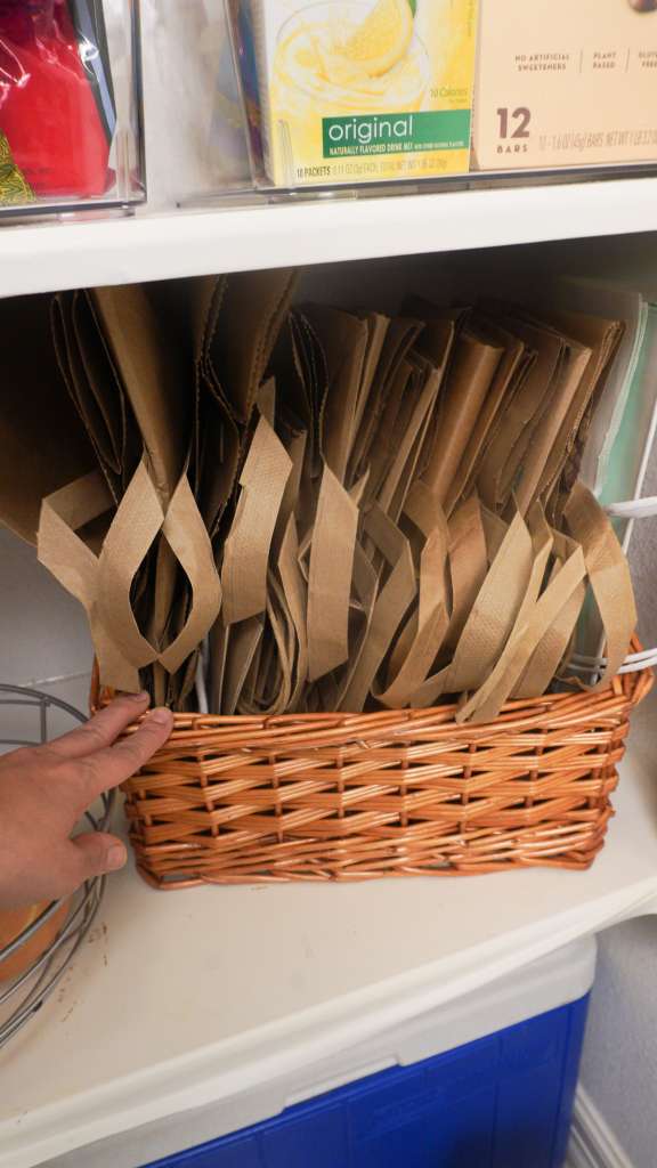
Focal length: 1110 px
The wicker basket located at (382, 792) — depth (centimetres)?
71.5 centimetres.
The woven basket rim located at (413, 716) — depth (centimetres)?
68.4 centimetres.
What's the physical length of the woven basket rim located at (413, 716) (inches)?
13.9 inches.
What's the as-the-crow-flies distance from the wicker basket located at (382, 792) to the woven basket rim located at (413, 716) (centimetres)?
6.4 centimetres.
